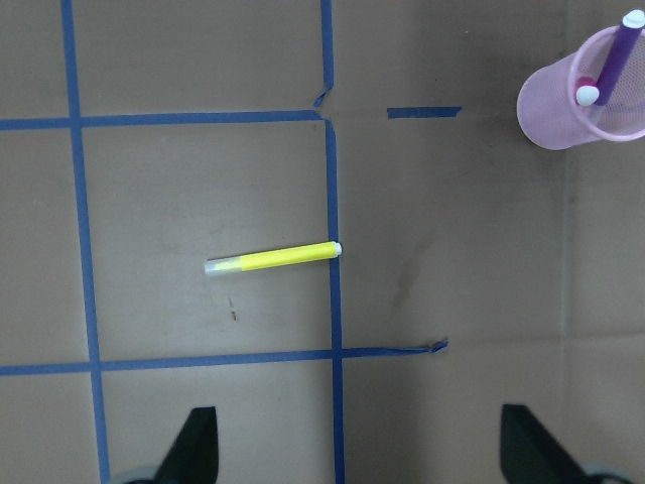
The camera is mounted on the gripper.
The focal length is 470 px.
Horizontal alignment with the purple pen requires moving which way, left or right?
right
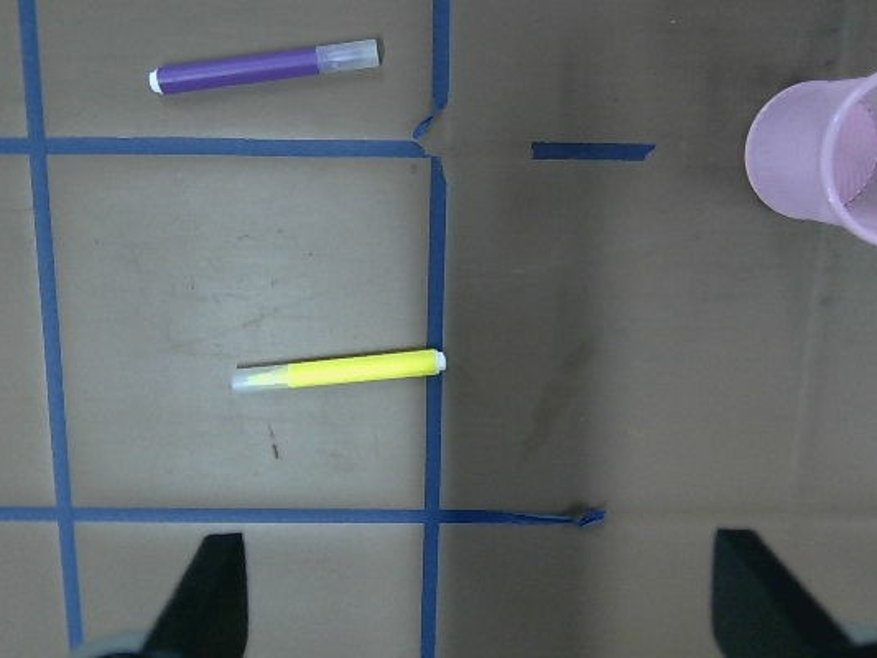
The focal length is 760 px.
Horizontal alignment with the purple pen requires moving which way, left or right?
left
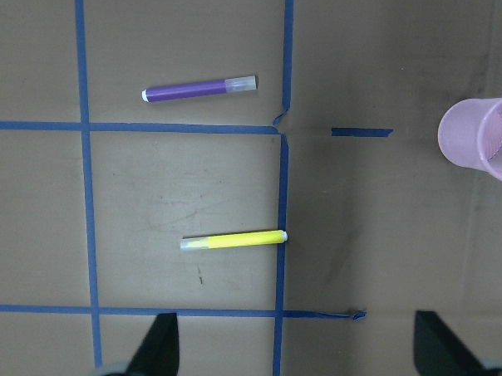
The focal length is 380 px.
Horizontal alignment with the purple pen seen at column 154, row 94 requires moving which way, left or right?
left
